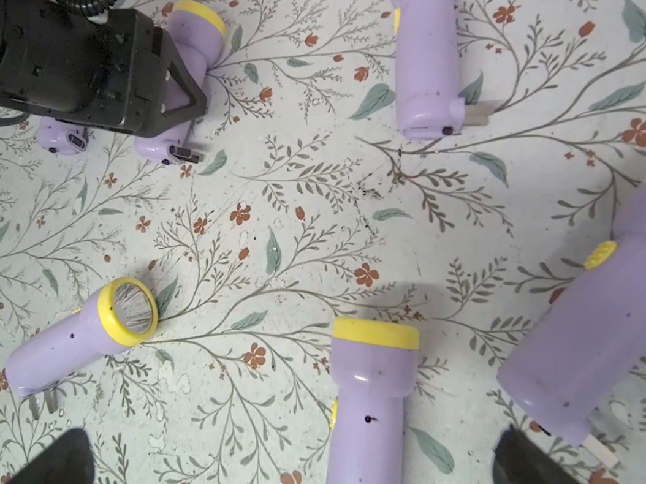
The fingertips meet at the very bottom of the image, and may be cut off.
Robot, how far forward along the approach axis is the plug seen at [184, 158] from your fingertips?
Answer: 0.257 meters from the fingertips.
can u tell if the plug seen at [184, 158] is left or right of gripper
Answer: Left!
